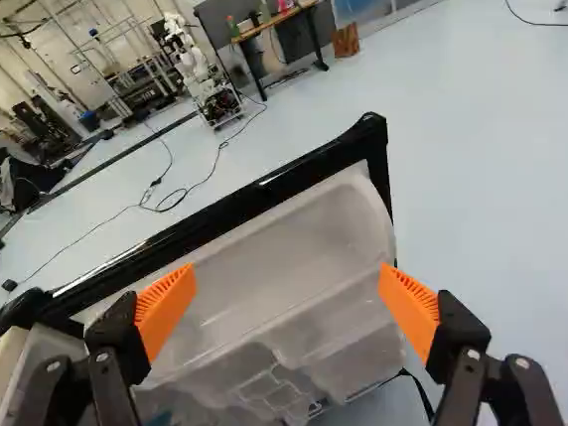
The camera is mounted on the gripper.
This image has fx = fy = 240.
Need to know how much deeper the point at x=156, y=125 is than the point at x=409, y=73. Use m. Format: JSON
=> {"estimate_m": 2.21}
Guess how far the point at x=248, y=402 is from the lens. Use m. Format: JSON
=> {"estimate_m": 0.44}
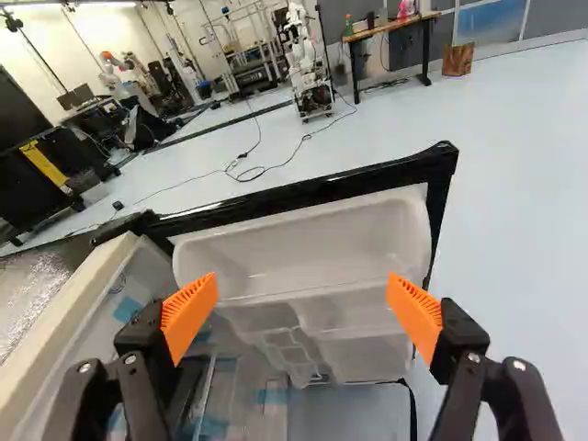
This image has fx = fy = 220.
Guess how far the point at x=308, y=132 is from the lens. Use m. Format: JSON
=> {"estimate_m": 2.65}
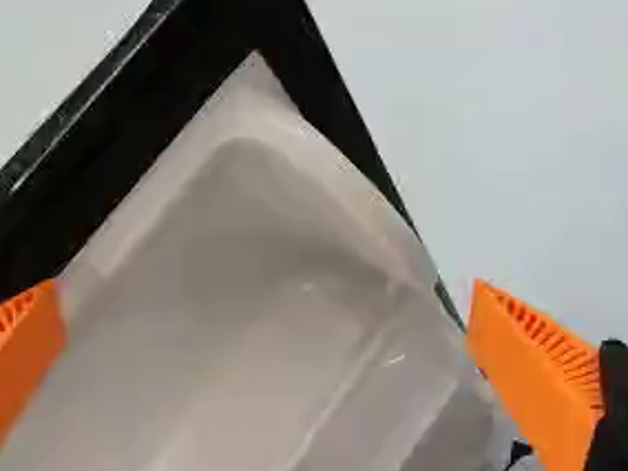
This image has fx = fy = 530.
Guess how far the point at x=547, y=43 is from the lens. Use m. Format: JSON
=> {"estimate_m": 1.03}
